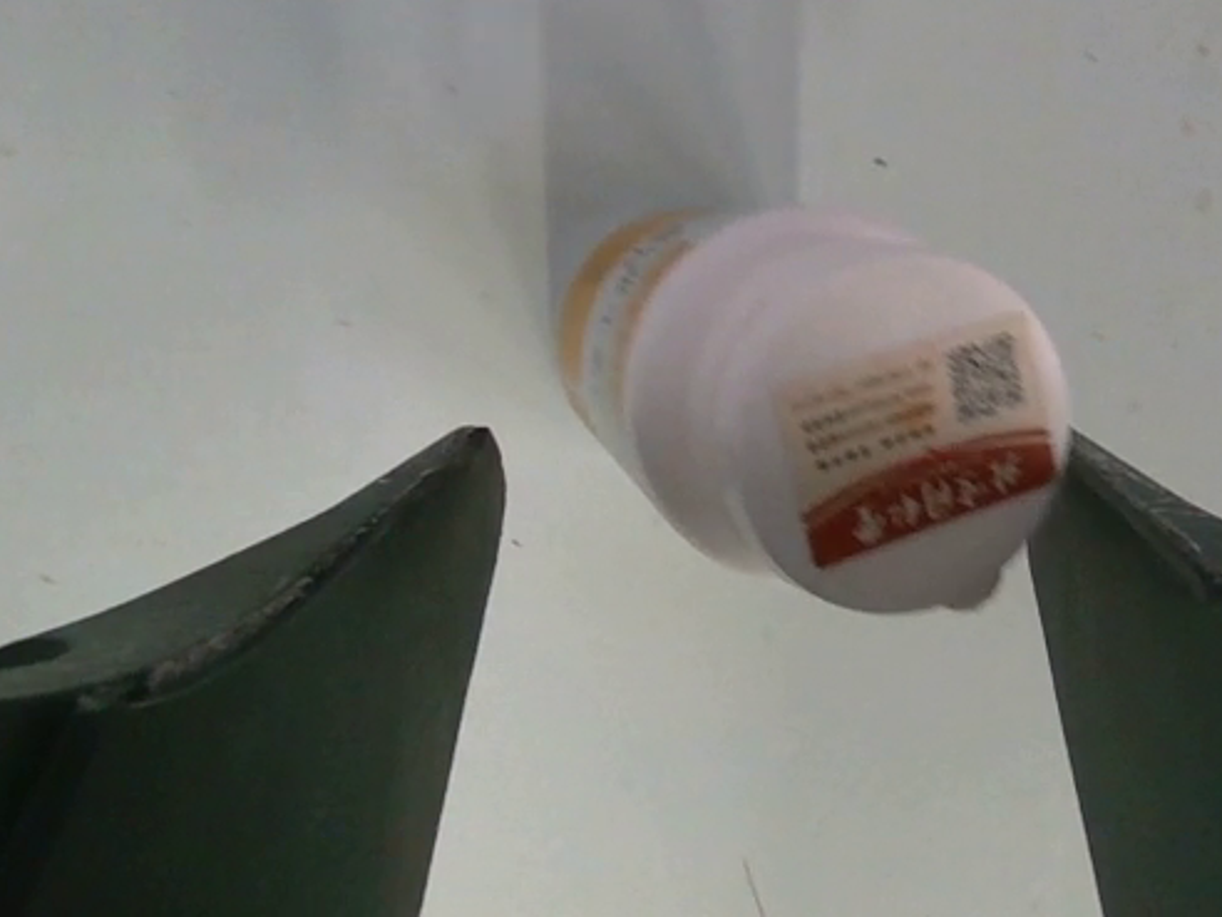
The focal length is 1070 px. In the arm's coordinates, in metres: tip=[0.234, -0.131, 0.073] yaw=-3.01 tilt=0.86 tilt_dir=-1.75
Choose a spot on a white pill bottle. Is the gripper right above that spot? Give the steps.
White pill bottle: at (810, 369)
Spot straight below the gripper: (758, 458)
Error right in the picture ≈ -0.006 m, ignoring height (the point only appears right of the landing spot because of the viewpoint)
Error up in the picture ≈ 0.017 m
Picture right, in the arm's axes = (cos(yaw), sin(yaw)) = (cos(-3.01), sin(-3.01)) = (-0.991, -0.131)
Picture up, in the arm's axes = (-sin(yaw), cos(yaw)) = (0.131, -0.991)
Move = error right × picture right + error up × picture up = -0.006 × (-0.991, -0.131) + 0.017 × (0.131, -0.991) = (0.008, -0.016) m
Target = tip + move = (0.234, -0.131) + (0.008, -0.016) = (0.242, -0.147) m
Length of the move = √(0.008² + (-0.016)²) = 0.018 m
Lined up (within 0.02 m)? 0.018 < 0.02, so yes
